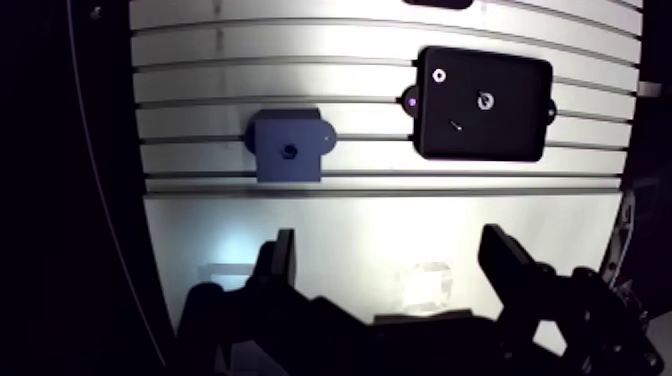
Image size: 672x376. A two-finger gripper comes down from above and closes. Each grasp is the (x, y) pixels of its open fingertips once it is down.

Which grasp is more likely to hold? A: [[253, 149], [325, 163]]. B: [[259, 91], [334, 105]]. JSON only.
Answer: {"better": "A", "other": "slips"}

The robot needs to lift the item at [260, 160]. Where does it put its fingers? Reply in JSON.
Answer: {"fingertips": [[251, 144], [327, 143]]}

